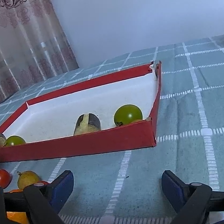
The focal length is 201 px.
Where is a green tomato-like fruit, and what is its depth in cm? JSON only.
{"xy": [128, 114], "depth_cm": 23.8}
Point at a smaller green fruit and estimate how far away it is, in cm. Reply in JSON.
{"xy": [15, 141], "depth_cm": 28.8}
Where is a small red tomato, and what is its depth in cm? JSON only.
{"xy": [1, 177], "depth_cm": 23.8}
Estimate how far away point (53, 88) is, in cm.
58.6
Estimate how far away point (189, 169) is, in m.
0.172
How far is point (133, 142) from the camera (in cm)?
21.8
